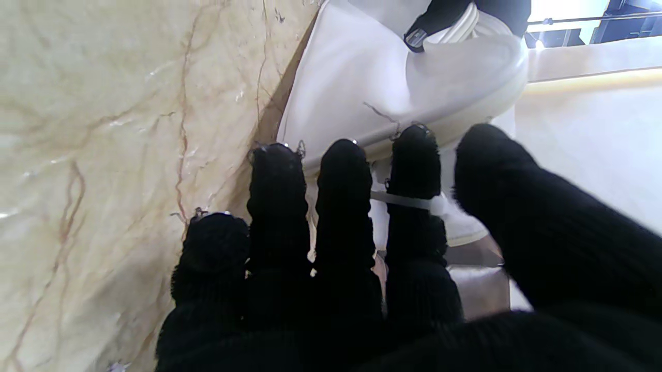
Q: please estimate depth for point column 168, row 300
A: approx. 13.8 centimeters
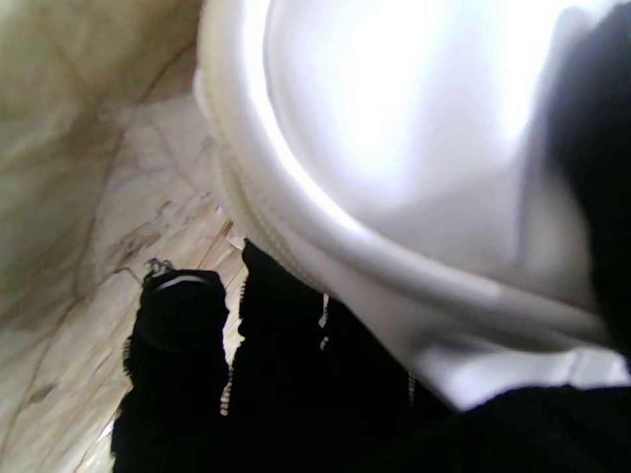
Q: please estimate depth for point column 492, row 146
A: approx. 7.0 centimeters
